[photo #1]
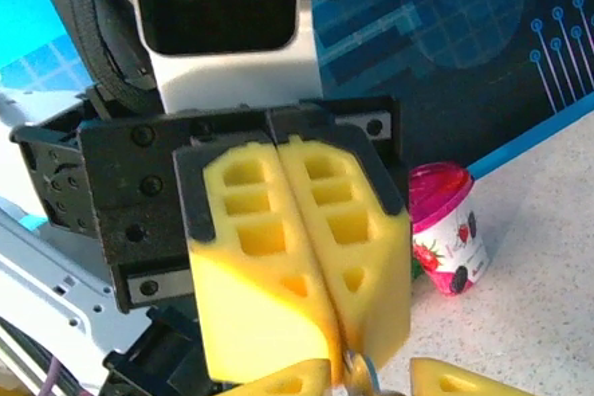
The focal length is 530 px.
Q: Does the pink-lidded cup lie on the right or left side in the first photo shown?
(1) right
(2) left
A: (1) right
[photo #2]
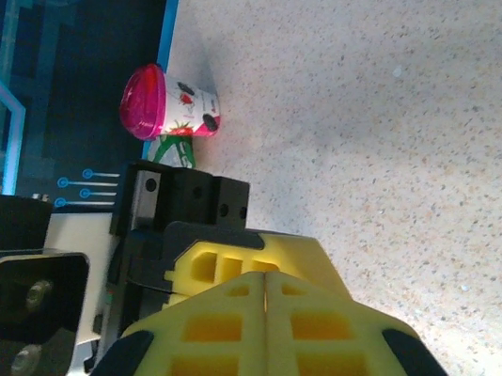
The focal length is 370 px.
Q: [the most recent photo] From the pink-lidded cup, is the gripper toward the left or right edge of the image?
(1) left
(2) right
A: (2) right
